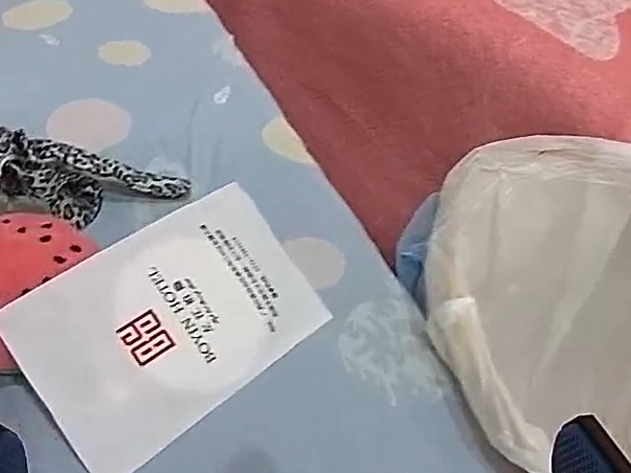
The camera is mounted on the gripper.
Answer right or left: where is the white wipe packet relative to the white bag at pixel (600, 280) in the photo?
Left

Tell me whether the white bag at pixel (600, 280) has to head closer to the camera or farther from the camera to reach the white wipe packet.
Closer

Is the white wipe packet more than 100 mm wide?
Nope

